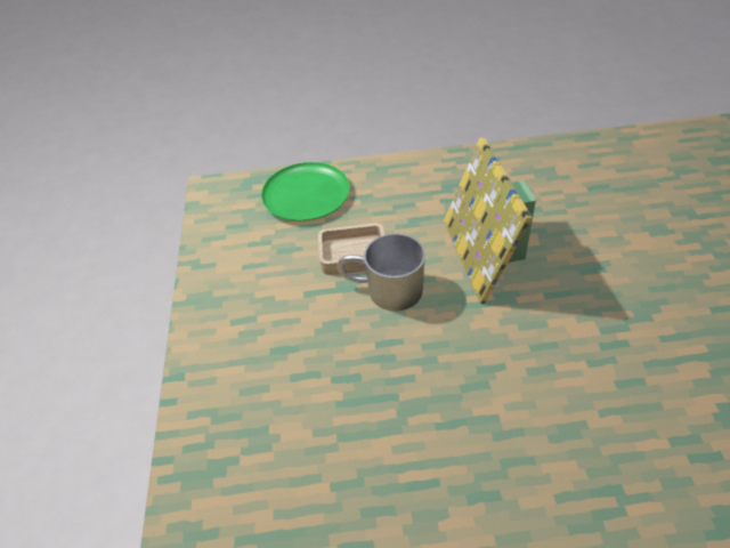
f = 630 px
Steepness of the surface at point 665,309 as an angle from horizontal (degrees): 0
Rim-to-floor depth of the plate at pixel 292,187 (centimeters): 1.1
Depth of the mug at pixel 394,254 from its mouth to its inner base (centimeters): 6.7
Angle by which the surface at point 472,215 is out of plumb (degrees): 18
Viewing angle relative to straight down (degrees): 43
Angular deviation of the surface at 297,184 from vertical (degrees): 90
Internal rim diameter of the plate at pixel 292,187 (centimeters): 14.5
